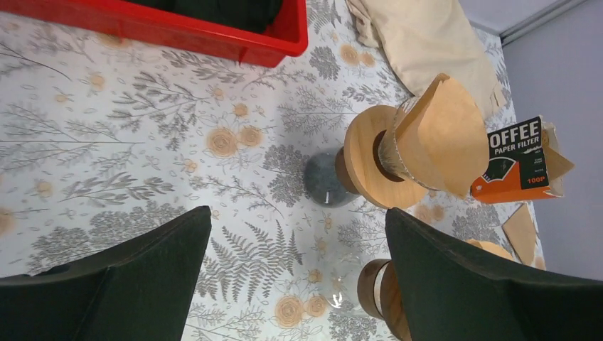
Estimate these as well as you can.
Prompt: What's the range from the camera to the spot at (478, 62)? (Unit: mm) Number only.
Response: 641

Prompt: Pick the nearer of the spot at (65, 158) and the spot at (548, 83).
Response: spot at (65, 158)

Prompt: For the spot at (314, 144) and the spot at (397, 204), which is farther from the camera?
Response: spot at (314, 144)

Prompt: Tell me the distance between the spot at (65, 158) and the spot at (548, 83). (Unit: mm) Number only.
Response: 990

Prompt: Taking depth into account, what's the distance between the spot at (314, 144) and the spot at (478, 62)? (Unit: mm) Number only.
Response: 439

